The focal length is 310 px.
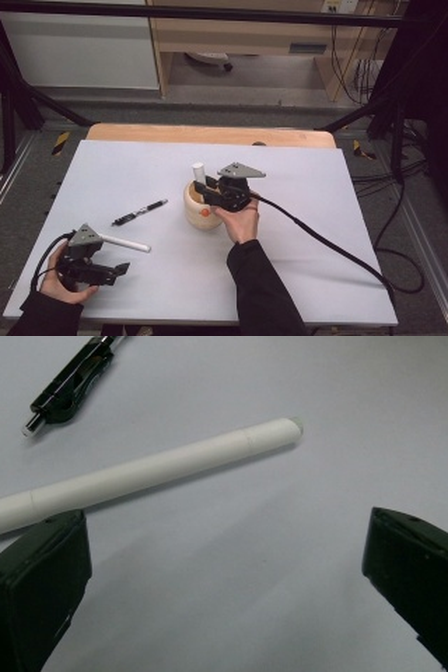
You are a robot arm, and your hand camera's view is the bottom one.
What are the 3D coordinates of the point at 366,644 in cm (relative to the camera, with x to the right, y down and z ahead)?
(5.4, 5.3, 12.2)

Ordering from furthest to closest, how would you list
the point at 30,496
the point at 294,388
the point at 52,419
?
1. the point at 294,388
2. the point at 52,419
3. the point at 30,496

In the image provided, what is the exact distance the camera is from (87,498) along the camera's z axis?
118mm

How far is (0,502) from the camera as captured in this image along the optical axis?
0.108 m

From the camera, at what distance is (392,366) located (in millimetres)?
189

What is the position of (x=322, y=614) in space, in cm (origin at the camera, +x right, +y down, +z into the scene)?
(3.8, 4.3, 12.3)

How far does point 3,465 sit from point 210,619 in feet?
0.356

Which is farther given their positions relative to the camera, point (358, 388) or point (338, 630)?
point (358, 388)

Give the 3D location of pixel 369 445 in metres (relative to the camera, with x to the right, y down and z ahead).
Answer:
(0.072, -0.029, 0.162)

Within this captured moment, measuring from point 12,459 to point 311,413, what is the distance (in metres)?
0.146

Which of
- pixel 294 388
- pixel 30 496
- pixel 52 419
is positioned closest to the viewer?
pixel 30 496

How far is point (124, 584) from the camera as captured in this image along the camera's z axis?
4.50 inches

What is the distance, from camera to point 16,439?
130mm

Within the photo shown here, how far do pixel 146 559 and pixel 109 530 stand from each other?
0.063 ft

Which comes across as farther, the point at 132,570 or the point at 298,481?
the point at 298,481

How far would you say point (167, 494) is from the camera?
0.132 m

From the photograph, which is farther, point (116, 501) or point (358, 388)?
point (358, 388)

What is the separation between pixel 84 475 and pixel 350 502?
118mm

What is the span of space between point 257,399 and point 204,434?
37 millimetres

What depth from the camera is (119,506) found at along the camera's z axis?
12.6 centimetres

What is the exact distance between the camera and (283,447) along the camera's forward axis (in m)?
0.153

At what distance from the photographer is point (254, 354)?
0.575 ft

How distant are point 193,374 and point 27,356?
0.086 meters
